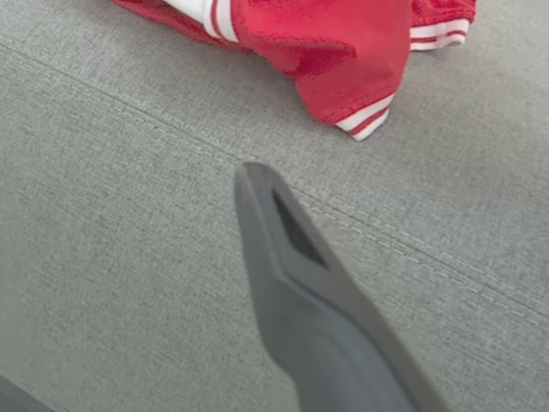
1. which is nearer, the large light grey fabric-upholstered seat @ 440,253 or pixel 479,62
the large light grey fabric-upholstered seat @ 440,253
2. which is nearer, pixel 341,217 or pixel 534,119
pixel 341,217
3. which is nearer, pixel 26,79 or pixel 514,51
pixel 26,79
